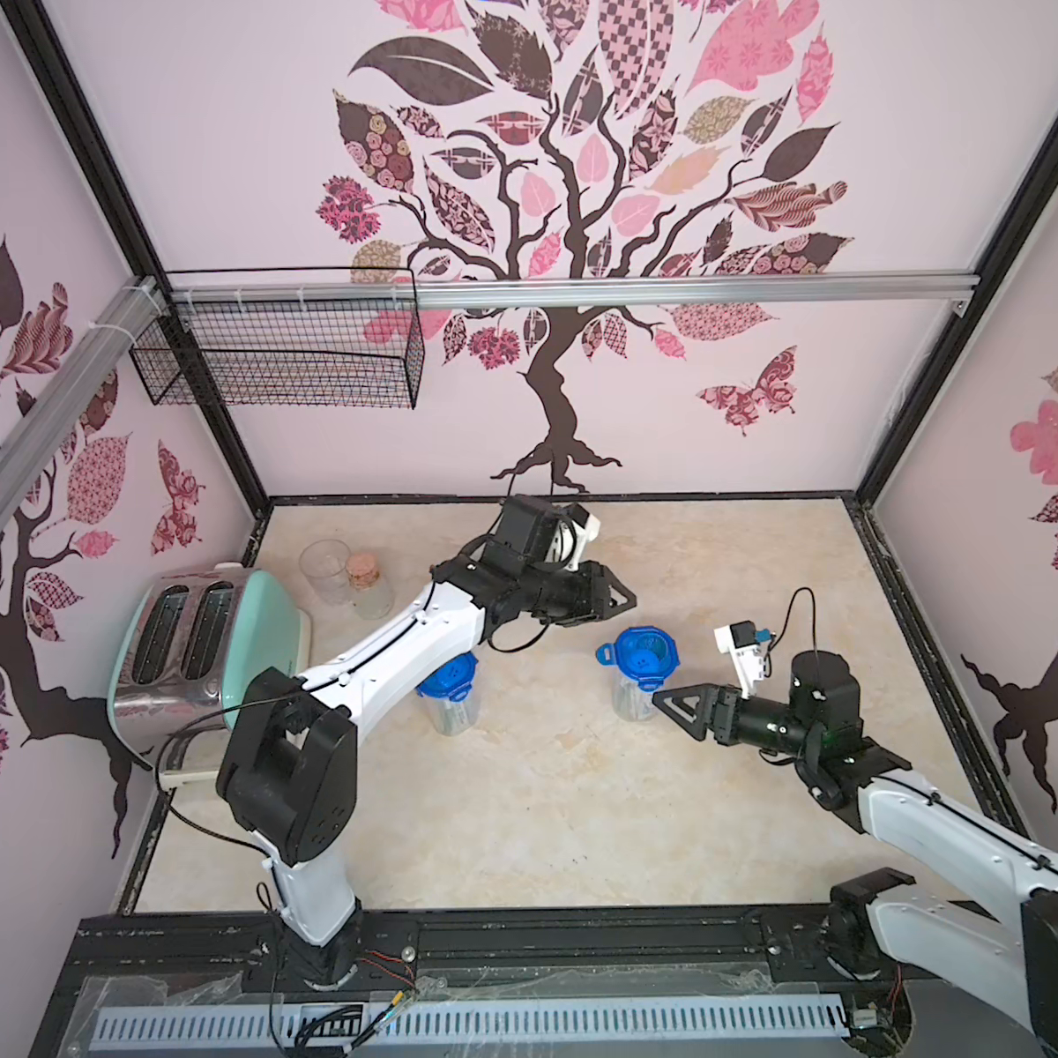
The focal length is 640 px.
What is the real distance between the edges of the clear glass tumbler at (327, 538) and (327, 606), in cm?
11.7
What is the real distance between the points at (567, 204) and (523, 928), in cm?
94.2
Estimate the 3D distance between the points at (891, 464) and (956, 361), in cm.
22.0
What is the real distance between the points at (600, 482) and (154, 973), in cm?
99.1
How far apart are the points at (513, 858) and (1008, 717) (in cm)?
74.5
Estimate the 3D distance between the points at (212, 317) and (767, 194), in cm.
80.9
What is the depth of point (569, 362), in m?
1.068
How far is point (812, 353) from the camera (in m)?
1.074
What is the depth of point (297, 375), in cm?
86.1
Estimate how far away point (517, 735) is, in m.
0.933
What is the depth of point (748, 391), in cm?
112.9
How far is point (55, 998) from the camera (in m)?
0.733
